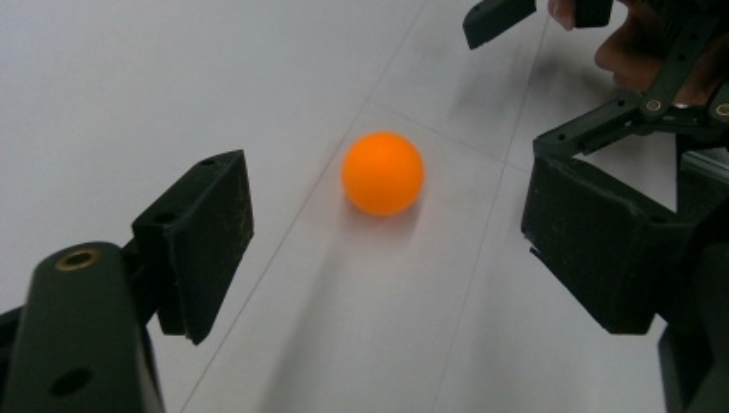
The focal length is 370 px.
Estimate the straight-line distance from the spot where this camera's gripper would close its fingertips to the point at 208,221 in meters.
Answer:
0.047

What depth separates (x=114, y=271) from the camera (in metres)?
0.064

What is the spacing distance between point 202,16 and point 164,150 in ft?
0.355

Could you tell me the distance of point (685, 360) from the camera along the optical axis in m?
0.065

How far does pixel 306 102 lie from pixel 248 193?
13.0cm

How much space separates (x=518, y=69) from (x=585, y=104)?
52 mm

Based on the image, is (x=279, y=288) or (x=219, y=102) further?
(x=219, y=102)

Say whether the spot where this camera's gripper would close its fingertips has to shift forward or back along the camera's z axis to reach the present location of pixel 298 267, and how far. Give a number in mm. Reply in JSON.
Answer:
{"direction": "forward", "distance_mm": 67}

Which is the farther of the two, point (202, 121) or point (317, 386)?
point (202, 121)

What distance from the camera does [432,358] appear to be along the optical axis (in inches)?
6.50

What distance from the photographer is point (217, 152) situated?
0.197 metres

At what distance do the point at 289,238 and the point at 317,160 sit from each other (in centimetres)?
4.8

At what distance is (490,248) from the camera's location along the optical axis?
0.641 feet

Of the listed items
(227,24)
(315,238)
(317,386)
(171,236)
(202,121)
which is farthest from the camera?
(227,24)

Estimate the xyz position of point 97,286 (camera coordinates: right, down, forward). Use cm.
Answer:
(-4.4, 1.3, 6.1)

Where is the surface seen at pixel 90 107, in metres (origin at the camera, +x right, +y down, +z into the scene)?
(-0.147, -0.053, 0.198)

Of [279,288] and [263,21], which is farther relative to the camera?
[263,21]

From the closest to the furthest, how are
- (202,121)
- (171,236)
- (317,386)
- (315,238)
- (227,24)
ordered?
(171,236) → (317,386) → (315,238) → (202,121) → (227,24)

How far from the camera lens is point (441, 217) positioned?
20.0 centimetres

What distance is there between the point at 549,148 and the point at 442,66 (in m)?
0.117

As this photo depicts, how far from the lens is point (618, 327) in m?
0.079

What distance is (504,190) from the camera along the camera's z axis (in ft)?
0.705

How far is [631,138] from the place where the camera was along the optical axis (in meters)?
0.250

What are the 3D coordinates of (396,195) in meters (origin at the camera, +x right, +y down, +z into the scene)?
(0.014, -0.005, 0.168)

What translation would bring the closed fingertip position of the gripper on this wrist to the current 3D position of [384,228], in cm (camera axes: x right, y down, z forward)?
(0.6, 1.6, 8.4)

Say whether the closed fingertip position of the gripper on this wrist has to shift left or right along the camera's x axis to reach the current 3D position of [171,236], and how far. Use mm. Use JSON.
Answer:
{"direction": "left", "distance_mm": 41}

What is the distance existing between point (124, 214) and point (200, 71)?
0.098 meters
